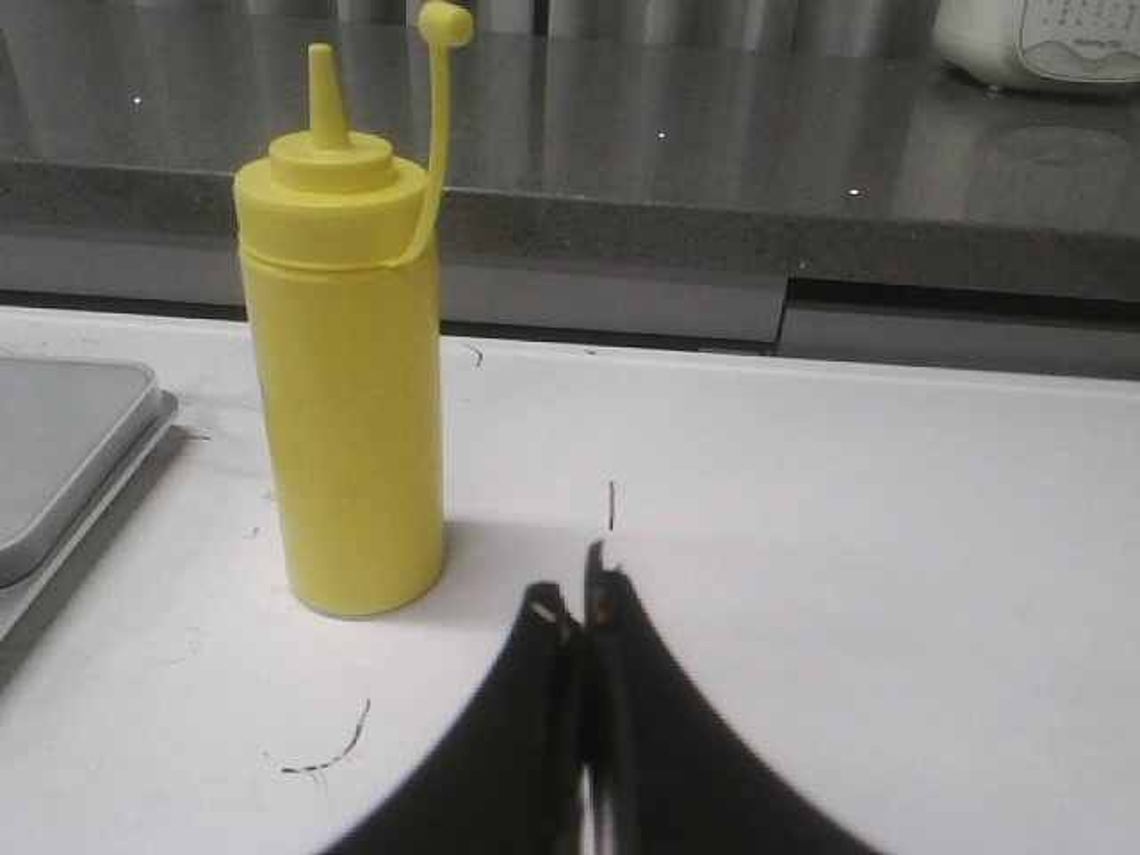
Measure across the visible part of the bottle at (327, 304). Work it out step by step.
True size ≈ 6.0 cm
Edge pixels: (246, 300), (437, 311)
Size in the image = √((437 - 246)² + (311 - 300)²) = 191 px
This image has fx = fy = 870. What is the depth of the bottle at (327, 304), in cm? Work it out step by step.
Depth = focal length · true size / size in the image = 870 · 6.0 / 191 = 27.3 cm
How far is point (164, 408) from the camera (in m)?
0.419
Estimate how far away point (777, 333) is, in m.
0.549
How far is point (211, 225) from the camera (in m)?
0.511
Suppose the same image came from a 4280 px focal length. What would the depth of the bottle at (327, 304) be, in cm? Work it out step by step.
Depth = focal length · true size / size in the image = 4280 · 6.0 / 191 = 134.5 cm
